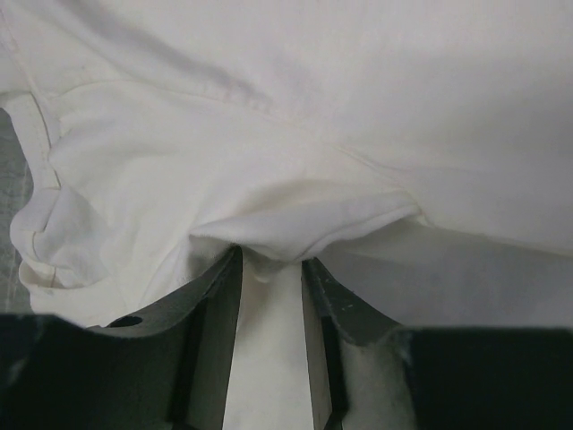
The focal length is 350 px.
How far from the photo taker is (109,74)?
19.0 centimetres

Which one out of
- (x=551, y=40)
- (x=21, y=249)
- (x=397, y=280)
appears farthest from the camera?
(x=21, y=249)

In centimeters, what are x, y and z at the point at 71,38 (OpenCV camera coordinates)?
(-11.8, -9.8, 19.1)

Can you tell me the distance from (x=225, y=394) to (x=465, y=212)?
10.6 centimetres

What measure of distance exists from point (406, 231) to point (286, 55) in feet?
0.289

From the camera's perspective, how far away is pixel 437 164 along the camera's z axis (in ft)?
0.422

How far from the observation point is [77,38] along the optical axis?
0.190m

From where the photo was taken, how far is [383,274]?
14.8 cm

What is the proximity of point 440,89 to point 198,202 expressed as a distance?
4.87 inches

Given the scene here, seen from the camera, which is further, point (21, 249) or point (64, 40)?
point (21, 249)

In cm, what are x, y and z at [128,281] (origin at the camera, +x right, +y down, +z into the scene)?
(-9.9, 4.1, 22.1)

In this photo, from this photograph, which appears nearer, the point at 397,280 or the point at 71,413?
the point at 71,413

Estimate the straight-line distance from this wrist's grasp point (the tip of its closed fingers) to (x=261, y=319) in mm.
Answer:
49

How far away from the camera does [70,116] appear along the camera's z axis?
215mm

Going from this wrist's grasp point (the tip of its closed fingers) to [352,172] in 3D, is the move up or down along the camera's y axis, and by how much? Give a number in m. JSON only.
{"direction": "up", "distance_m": 0.036}

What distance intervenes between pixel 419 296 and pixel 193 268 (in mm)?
113

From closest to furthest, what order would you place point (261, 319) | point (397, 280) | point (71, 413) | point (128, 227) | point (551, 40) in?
1. point (71, 413)
2. point (551, 40)
3. point (397, 280)
4. point (261, 319)
5. point (128, 227)

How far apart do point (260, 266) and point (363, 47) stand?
4.20 inches

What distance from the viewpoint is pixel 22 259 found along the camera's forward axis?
0.266m

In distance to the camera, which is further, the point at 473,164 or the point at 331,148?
the point at 331,148

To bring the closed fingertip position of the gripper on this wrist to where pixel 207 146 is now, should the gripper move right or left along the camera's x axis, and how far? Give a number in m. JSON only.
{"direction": "left", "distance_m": 0.033}

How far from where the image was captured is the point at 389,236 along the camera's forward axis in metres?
0.144

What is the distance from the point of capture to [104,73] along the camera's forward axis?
19.1 centimetres

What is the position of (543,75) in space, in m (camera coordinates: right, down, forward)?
(0.081, -0.045, 0.109)

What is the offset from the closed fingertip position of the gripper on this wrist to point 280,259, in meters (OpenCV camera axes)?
(0.004, 0.002, 0.016)

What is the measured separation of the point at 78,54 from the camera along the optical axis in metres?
0.191

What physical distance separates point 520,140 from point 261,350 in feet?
0.497
